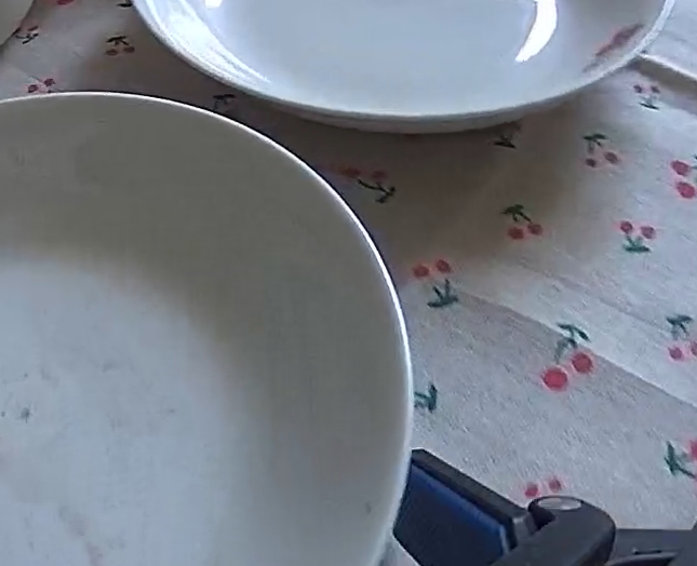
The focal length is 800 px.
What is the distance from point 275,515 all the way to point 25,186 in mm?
112

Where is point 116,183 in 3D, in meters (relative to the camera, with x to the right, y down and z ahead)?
(-0.059, -0.026, 0.197)

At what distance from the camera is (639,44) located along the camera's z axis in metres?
0.207

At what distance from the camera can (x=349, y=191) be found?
0.727 ft

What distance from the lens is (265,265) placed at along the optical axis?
0.180 metres

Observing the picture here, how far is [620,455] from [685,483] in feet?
0.057

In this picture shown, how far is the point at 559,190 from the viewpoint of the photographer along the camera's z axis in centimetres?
22.1

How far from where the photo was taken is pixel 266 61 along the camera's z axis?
256 millimetres

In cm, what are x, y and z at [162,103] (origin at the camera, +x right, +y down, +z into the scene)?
(-4.5, -4.5, 19.2)

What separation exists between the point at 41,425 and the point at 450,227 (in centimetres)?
11.5

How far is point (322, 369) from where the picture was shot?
0.538 feet

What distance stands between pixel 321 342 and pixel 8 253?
0.305 ft

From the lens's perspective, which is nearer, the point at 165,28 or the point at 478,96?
the point at 165,28

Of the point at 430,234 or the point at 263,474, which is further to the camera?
the point at 430,234

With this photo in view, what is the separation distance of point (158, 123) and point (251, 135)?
2.6cm

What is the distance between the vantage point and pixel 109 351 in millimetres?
185

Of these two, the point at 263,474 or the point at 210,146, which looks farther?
the point at 210,146

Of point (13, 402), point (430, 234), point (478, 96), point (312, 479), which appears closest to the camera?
point (312, 479)

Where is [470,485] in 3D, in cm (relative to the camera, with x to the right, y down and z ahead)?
(1.9, 2.9, 11.6)

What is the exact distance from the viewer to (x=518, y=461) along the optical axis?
0.573 ft

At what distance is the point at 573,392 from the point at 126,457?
4.08 inches

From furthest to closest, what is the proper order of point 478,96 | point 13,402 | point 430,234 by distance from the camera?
1. point 478,96
2. point 430,234
3. point 13,402

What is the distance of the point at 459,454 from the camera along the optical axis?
17.6 centimetres
